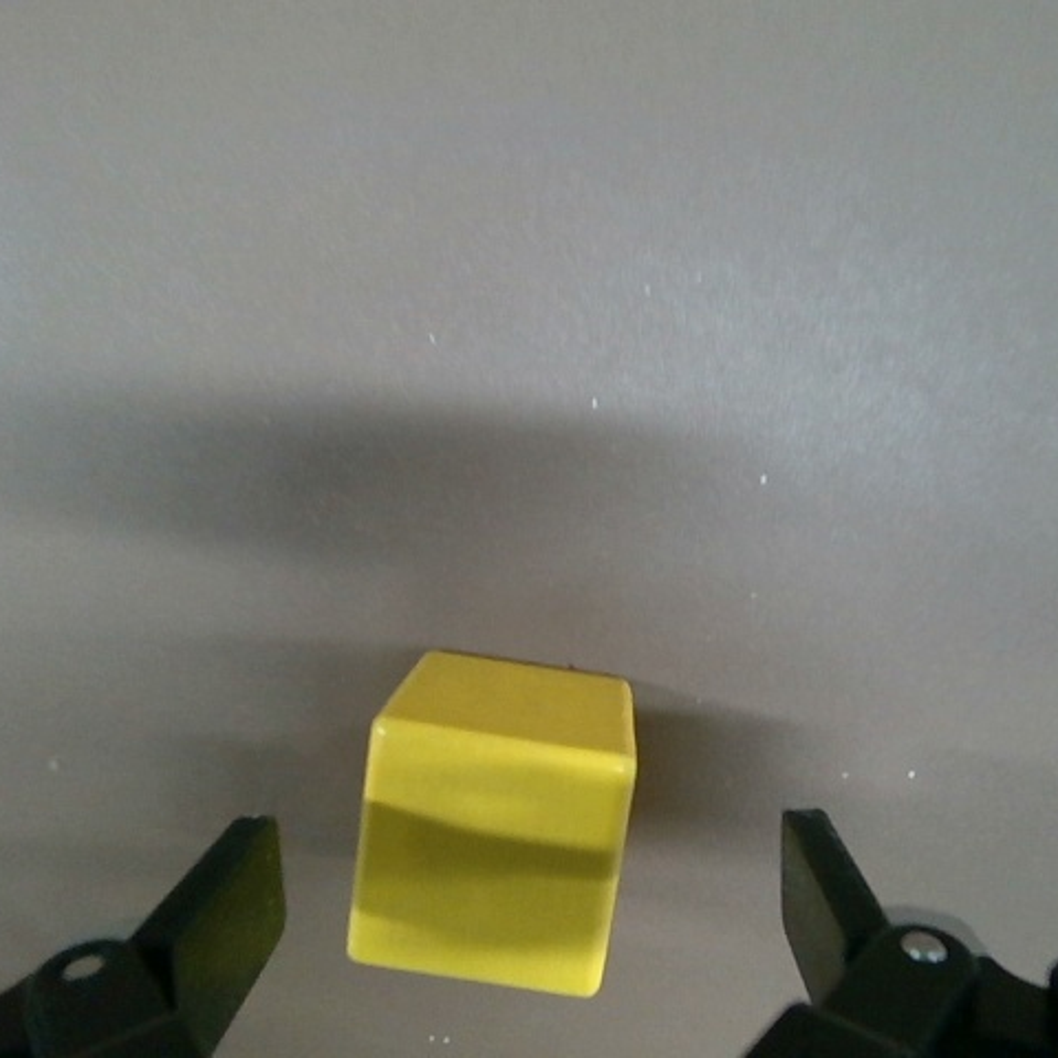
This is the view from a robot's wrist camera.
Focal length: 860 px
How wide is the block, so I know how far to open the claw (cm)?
5.1
